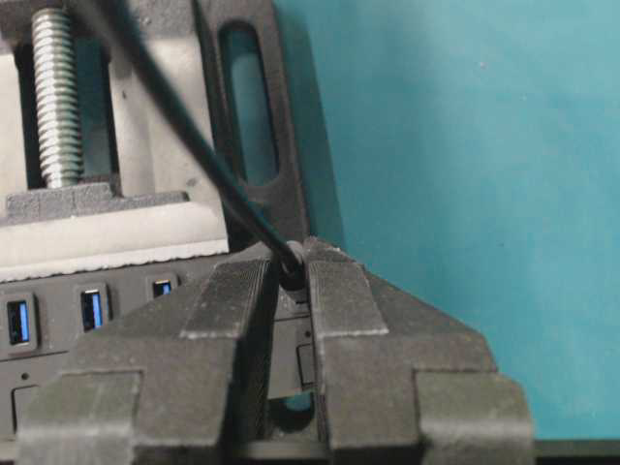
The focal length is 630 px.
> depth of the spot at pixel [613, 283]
10.2 inches
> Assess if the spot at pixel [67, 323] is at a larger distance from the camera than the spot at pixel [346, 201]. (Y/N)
N
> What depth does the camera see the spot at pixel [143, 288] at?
7.4 inches
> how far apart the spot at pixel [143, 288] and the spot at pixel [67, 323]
0.9 inches
